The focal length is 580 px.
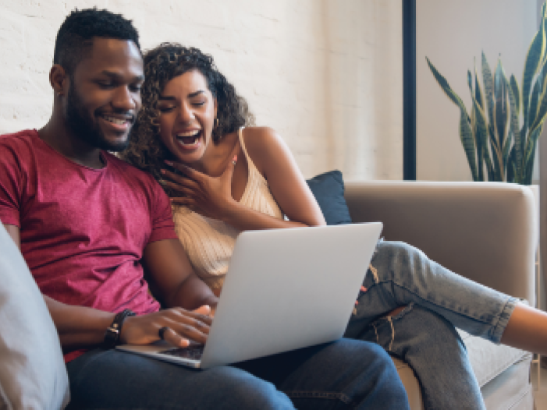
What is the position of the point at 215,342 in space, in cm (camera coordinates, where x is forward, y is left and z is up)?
(86, 9, -20)

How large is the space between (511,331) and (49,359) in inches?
39.6

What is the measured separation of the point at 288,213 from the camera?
1654 millimetres

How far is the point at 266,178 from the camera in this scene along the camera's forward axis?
1.69 meters

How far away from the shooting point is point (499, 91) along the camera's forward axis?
2542mm

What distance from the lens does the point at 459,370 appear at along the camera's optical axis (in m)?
1.29

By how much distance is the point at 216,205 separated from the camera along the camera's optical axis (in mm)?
1500

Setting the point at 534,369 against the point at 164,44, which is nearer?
the point at 164,44

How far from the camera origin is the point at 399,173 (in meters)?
3.16

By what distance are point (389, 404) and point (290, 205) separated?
72cm

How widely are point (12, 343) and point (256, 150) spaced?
3.58 feet

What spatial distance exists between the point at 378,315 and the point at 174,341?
66 cm

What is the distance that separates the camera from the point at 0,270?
0.70 meters

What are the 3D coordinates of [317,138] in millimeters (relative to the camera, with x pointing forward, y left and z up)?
(2642, -199, 301)

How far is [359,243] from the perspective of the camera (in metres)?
0.99

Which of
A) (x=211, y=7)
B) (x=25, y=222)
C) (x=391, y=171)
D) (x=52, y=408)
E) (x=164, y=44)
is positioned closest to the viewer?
(x=52, y=408)

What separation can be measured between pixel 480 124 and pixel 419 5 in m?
0.87

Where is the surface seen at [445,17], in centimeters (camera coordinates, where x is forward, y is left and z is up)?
(301, -87, 95)

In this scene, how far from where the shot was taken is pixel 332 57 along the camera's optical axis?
273 centimetres

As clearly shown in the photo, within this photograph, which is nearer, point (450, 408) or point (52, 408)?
point (52, 408)

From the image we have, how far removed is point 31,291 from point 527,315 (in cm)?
106

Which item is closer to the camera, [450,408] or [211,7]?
[450,408]

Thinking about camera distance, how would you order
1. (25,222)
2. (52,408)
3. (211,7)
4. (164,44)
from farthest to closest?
(211,7), (164,44), (25,222), (52,408)
